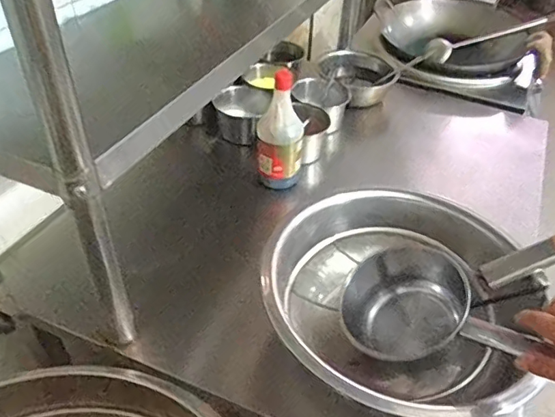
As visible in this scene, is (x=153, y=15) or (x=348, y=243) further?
(x=153, y=15)

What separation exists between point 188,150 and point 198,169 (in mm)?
46

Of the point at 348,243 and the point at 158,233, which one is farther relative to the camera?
the point at 158,233

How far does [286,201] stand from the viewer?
994 mm

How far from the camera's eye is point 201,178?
1.147 meters

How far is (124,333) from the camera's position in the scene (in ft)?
2.258

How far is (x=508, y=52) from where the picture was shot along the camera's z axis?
4.359 feet

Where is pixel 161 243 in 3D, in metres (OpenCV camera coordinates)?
(-0.249, 0.075, 1.105)

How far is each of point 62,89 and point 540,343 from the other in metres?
0.534

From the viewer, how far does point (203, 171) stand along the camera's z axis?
1149 mm

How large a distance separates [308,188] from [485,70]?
62.9 cm

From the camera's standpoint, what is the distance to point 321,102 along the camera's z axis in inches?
45.42

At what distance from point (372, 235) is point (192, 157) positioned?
1.728 ft

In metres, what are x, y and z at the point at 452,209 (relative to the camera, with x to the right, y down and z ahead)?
(0.270, 0.002, 0.763)

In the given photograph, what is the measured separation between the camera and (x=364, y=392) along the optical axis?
52.5 cm

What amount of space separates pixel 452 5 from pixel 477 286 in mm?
1041

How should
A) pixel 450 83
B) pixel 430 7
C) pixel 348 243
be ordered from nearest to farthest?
pixel 348 243
pixel 450 83
pixel 430 7

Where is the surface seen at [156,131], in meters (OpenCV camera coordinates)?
(-0.258, -0.164, 1.111)

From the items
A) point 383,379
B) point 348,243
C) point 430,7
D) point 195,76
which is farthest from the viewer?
point 430,7

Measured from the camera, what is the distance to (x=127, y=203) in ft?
3.558

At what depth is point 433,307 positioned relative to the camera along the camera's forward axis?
2.192 ft

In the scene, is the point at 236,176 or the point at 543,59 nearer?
the point at 236,176

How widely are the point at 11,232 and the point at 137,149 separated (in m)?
0.333
